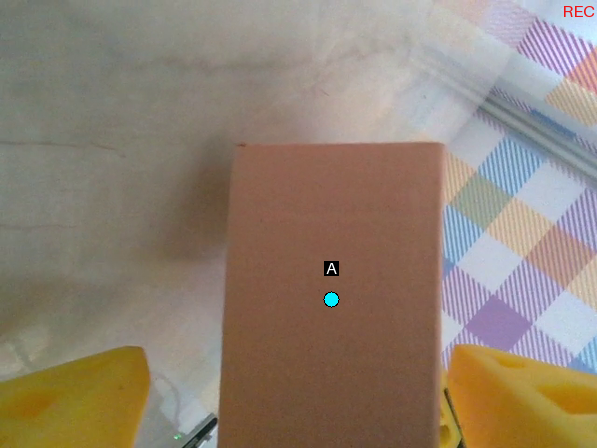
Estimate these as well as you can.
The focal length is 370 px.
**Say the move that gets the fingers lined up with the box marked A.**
Right: 0.7 centimeters, then up: 2.7 centimeters

